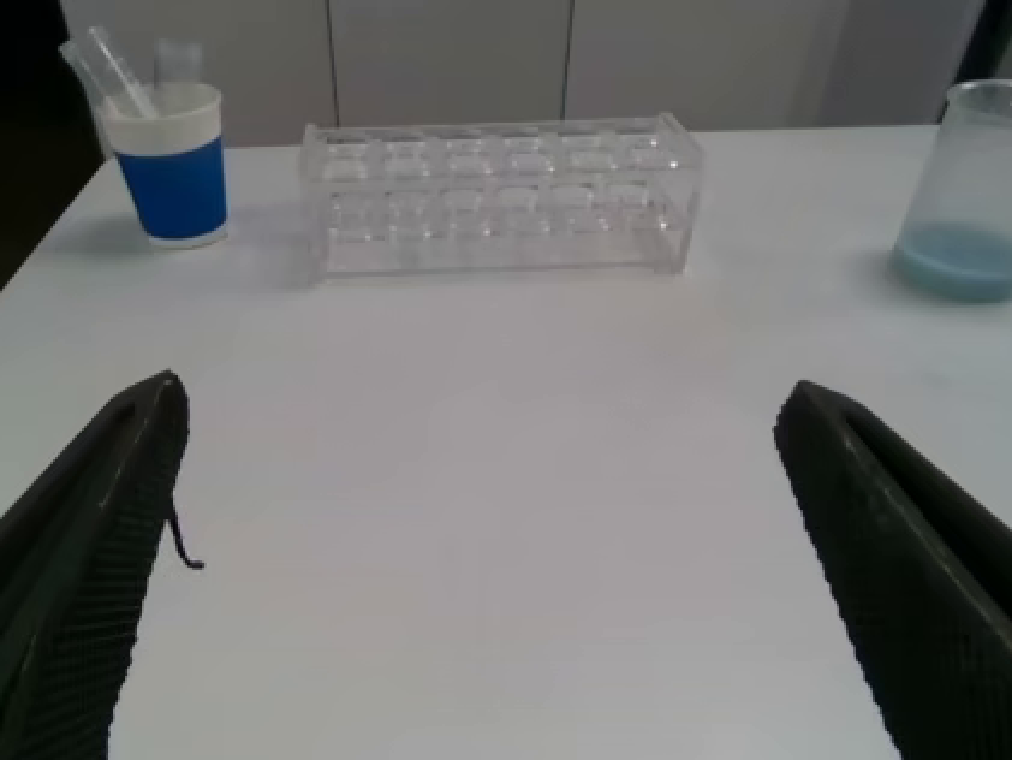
Question: What width must the gripper clear to close on the blue-and-white cup?
Answer: 6.6 cm.

Question: How much length does the blue-and-white cup have?
Answer: 10.2 cm.

Question: How far from the camera would you say the blue-and-white cup is?
Answer: 48.5 cm.

